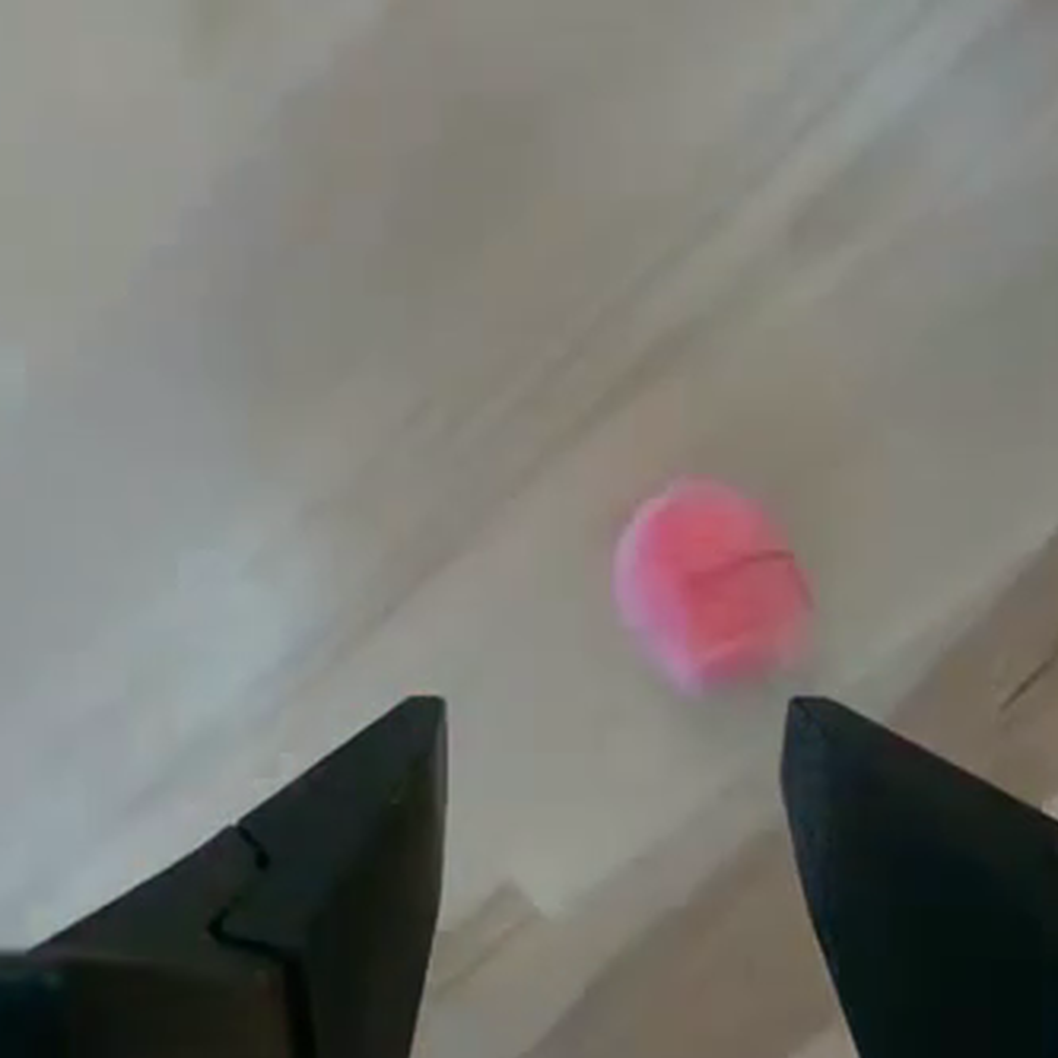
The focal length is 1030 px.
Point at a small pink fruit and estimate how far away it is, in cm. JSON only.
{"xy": [710, 586], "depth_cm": 18.4}
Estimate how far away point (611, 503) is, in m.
0.190
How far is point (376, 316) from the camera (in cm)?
18.0
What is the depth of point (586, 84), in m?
0.166
